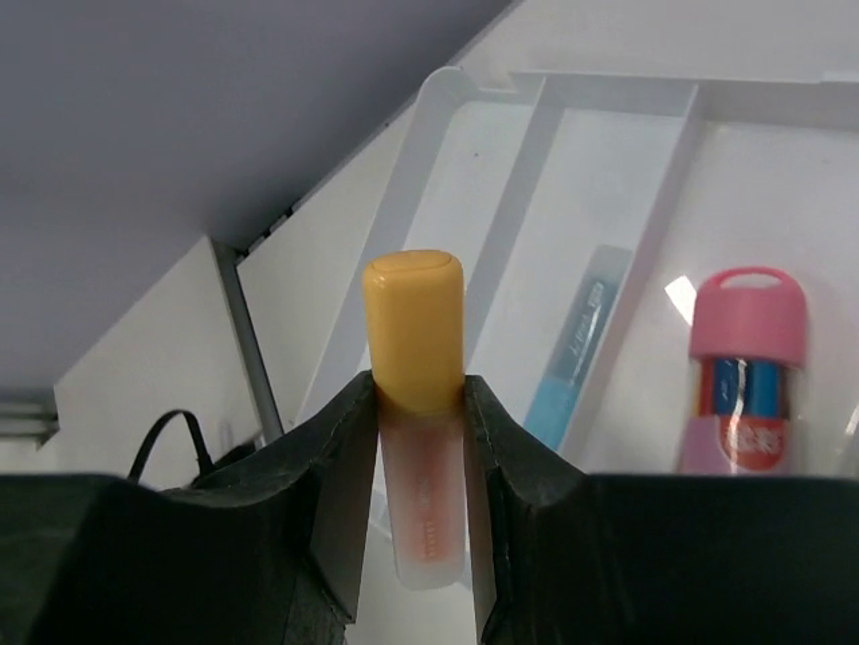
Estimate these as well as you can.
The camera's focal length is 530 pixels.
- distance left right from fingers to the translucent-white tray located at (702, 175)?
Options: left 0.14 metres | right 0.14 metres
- right 0.14 metres
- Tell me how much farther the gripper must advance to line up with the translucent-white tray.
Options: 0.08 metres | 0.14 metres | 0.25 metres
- 0.14 metres
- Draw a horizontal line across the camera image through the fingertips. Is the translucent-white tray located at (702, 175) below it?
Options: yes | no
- no
